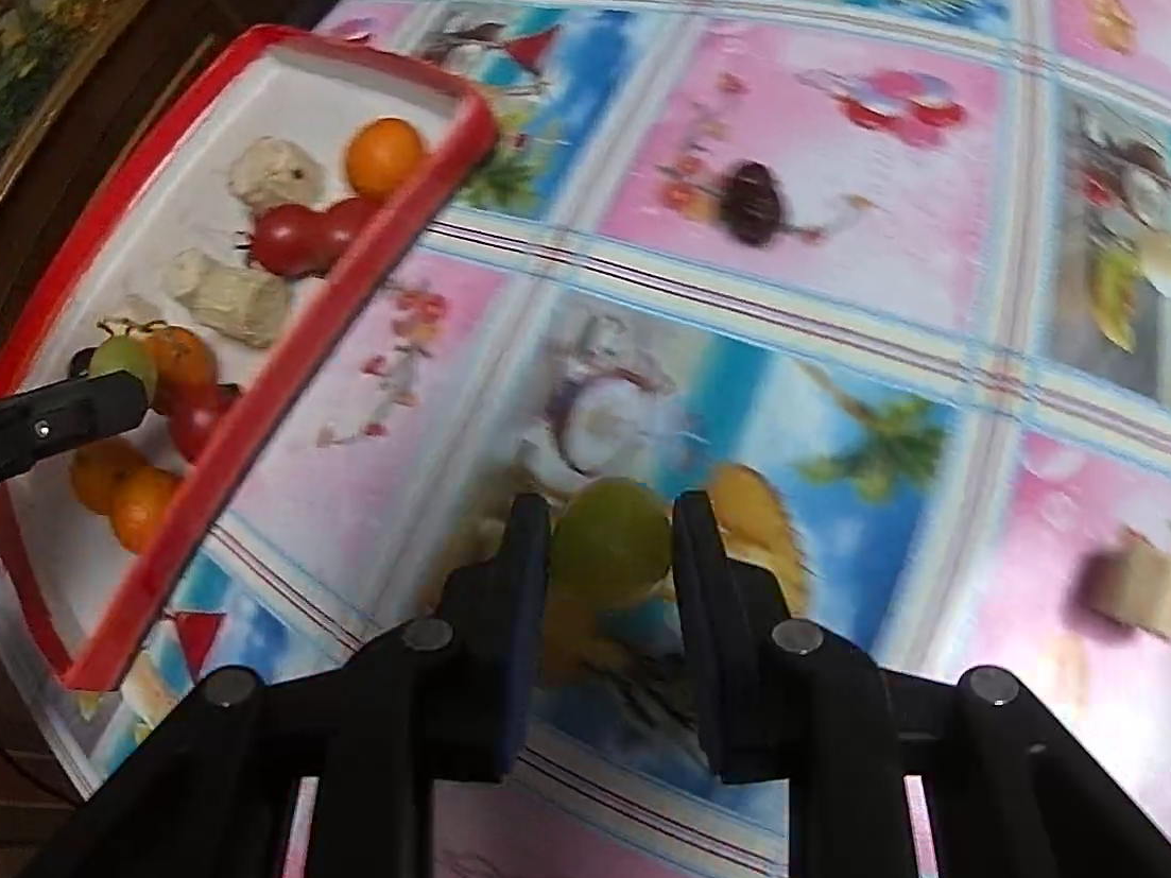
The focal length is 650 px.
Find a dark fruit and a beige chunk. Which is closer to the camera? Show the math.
Dark fruit: pixel (751, 203), depth ≈ 19.1 cm
Beige chunk: pixel (1138, 584), depth ≈ 10.8 cm
Depths: 10.8 < 19.1
Closer: beige chunk
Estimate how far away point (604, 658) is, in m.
0.159
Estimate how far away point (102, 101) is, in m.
0.697
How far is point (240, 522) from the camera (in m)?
0.208
